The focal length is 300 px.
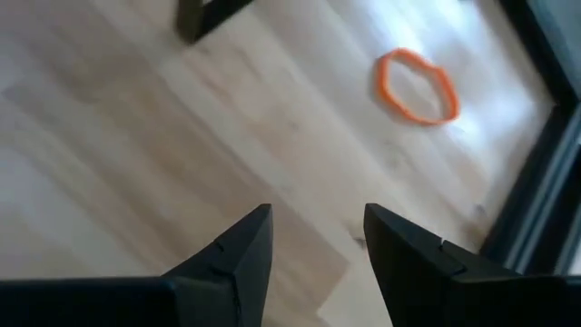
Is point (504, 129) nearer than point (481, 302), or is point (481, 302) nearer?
point (481, 302)

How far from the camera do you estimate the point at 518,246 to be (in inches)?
8.36

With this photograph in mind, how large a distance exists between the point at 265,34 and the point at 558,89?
10.87 inches

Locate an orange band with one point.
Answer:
(418, 86)

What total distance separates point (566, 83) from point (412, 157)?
0.185 meters

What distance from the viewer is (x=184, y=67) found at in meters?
0.138

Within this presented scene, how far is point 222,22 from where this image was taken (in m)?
0.146

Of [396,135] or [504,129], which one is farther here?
[504,129]

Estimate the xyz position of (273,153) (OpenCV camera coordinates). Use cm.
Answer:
(-1.2, -0.5, 15.5)

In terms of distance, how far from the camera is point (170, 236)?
0.132 meters

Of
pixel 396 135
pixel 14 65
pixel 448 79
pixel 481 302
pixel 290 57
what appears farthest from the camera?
pixel 448 79

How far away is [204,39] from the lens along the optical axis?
0.142 metres

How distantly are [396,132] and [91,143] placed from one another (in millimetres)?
166

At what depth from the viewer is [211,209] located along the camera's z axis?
0.140m

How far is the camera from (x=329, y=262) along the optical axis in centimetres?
16.6

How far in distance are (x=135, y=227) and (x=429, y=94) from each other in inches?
7.73

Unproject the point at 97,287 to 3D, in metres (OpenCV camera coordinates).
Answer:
(-0.024, 0.015, 0.034)

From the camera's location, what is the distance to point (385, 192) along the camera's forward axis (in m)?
0.185
